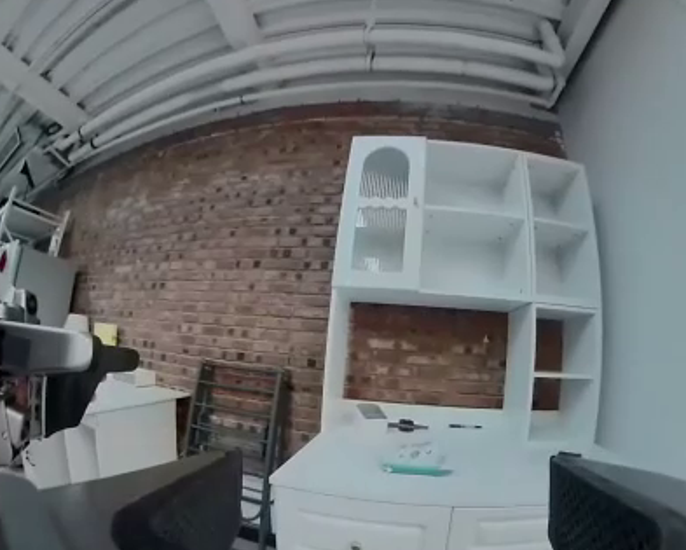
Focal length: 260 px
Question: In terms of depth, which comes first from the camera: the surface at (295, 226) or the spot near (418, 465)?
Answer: the spot near (418, 465)

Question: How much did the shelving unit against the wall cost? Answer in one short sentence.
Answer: The photo can't tell me its price.

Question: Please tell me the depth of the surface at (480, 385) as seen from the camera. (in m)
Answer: 0.994m

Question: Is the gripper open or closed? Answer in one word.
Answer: Open

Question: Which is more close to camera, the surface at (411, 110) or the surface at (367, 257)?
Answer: the surface at (367, 257)

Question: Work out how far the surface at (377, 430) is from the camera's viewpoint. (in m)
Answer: 0.797m

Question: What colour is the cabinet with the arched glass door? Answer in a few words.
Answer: It is white.

